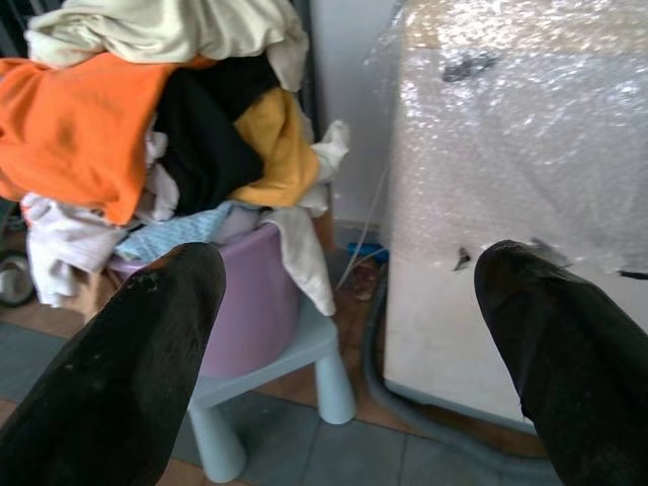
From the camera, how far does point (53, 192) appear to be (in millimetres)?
418

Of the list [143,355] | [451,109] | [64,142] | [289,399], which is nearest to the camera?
[143,355]

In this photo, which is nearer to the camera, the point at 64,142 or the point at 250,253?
the point at 64,142

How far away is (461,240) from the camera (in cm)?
53.9

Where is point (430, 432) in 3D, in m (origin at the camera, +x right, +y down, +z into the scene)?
(0.216, 0.408, 0.883)

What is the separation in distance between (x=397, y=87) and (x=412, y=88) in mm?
21

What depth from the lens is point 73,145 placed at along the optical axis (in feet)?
1.308

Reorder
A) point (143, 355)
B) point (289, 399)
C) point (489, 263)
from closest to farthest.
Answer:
point (143, 355)
point (489, 263)
point (289, 399)

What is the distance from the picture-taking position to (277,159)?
51.0cm

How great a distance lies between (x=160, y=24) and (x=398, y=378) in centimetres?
75.8

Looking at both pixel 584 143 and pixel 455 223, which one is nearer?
pixel 584 143

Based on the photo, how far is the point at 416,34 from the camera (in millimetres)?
441

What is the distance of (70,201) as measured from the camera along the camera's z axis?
423 mm

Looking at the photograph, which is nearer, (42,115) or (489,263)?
(489,263)

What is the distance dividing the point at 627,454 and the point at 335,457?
919mm

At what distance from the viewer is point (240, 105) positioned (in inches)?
18.50

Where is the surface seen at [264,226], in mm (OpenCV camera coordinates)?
(-82, -20, 525)

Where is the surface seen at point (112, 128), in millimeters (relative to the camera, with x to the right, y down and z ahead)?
(-207, -109, 393)

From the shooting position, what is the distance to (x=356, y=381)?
98.2 cm

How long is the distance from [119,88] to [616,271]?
1.931ft

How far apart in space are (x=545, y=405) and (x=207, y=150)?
42.5 cm

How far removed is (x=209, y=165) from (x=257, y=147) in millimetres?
73

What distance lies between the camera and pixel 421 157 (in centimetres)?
50.6
